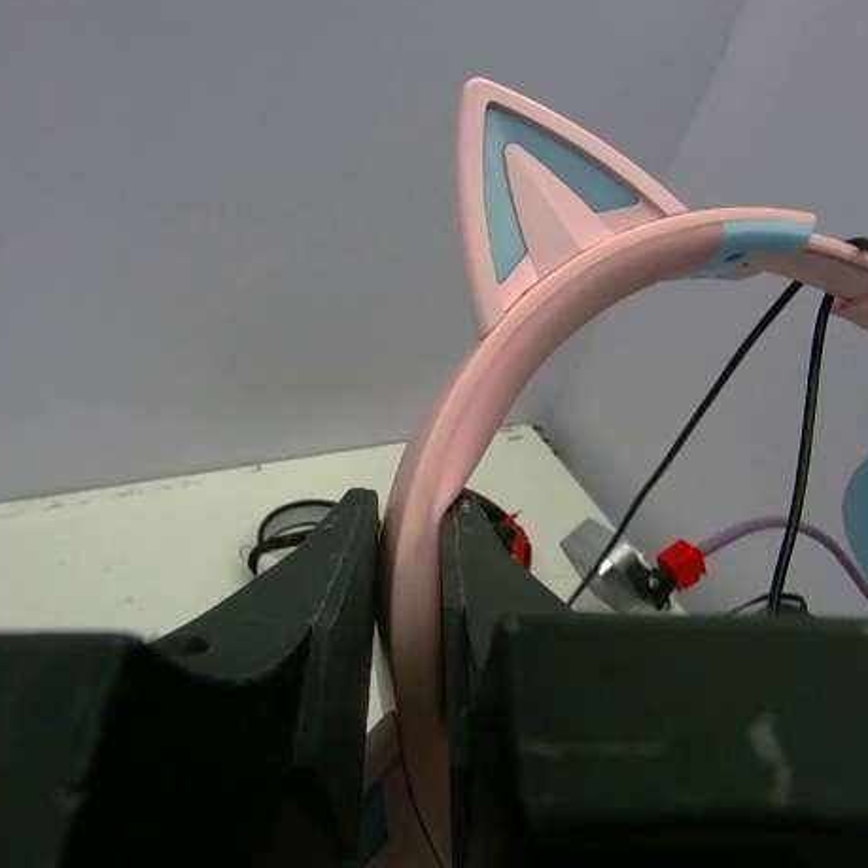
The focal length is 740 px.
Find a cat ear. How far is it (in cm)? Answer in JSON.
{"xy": [549, 191], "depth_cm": 14.2}
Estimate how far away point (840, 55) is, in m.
0.759
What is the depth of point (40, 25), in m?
0.532
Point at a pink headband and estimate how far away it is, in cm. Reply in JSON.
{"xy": [581, 252], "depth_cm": 14.0}
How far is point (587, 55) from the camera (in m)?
0.779
